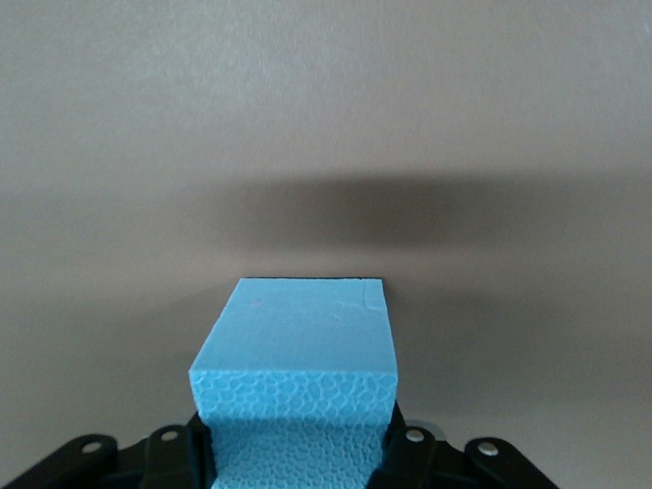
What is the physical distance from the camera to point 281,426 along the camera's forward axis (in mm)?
121

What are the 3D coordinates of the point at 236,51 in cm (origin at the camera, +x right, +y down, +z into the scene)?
(-3.2, -6.9, 13.8)

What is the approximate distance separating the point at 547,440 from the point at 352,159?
17.1 cm

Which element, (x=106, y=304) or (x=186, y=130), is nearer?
(x=186, y=130)

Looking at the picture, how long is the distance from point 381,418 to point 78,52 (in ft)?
0.52

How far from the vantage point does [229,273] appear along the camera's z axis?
0.541ft

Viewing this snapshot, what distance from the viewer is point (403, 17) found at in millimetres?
136

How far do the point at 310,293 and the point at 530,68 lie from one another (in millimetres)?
116

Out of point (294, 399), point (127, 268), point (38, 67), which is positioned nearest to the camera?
point (294, 399)

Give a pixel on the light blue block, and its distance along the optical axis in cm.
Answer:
[302, 336], 12.9 cm

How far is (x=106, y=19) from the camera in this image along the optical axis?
0.438 ft

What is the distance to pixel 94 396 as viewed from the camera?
18.5 cm

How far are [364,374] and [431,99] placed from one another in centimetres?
10.0

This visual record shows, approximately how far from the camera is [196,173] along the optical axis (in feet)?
0.49

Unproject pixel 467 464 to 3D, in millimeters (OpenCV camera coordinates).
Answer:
(38, 59, 107)

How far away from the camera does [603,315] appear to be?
173 millimetres

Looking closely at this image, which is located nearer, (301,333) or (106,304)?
(301,333)

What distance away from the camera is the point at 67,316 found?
0.17 metres
